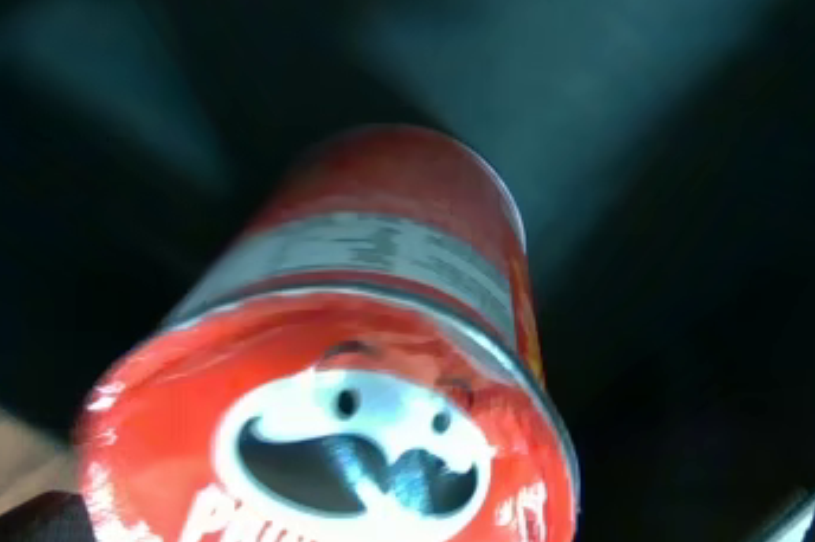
Query: How far ahead of the fingertips, along the gripper's axis, is the red can at pixel column 330, row 462 in centimetres? A rough figure will do.
Result: 1 cm.
Query: Would you need to slide right to line up with the red can at pixel column 330, row 462?
a. No
b. Yes
Result: a. No
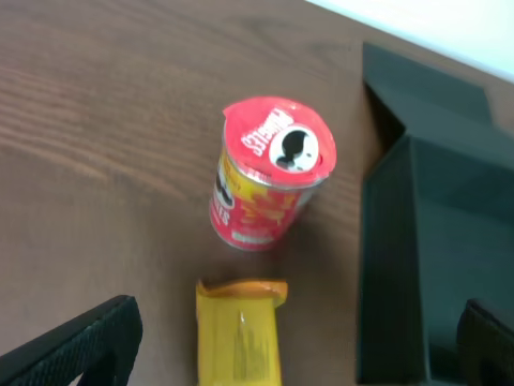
Query: How far ahead of the fingertips, along the gripper's axis, is the can at pixel column 278, row 154?
a. 7 cm
b. 12 cm
Result: b. 12 cm
Query: Would you need to slide right to line up with the can at pixel column 278, row 154?
a. No
b. Yes
Result: a. No
